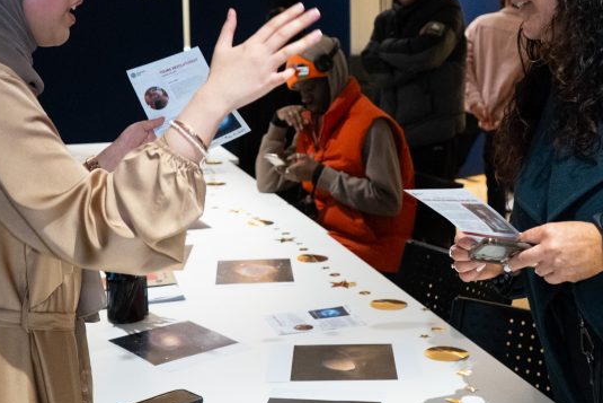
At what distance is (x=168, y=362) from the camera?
2025 millimetres

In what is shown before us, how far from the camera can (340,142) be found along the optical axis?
3501 millimetres

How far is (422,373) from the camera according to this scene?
6.25ft

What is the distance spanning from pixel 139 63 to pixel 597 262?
478cm

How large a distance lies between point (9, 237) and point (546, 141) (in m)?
0.92

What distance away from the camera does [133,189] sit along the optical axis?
128cm

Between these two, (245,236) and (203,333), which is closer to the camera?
(203,333)

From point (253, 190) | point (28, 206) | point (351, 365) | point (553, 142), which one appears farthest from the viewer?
point (253, 190)

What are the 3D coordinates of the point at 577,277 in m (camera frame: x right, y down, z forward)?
(0.43, 0.12, 1.36)

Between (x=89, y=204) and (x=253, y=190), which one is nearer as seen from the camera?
(x=89, y=204)

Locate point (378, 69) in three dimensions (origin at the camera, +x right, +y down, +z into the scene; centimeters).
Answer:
(46, -80, 530)

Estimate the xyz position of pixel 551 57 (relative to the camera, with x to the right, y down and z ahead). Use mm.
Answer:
(442, -254, 1531)

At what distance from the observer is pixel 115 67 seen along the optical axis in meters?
5.90

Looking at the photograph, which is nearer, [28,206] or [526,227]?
[28,206]

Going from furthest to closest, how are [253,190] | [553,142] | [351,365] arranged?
[253,190] → [351,365] → [553,142]

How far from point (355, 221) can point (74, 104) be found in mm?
3158

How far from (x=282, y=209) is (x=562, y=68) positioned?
2.25 m

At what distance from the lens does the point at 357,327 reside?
7.20ft

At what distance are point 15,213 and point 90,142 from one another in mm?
4821

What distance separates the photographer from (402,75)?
5.19m

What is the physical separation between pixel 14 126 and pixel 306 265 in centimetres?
159

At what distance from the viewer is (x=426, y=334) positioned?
214 cm

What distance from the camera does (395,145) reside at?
3.45 meters
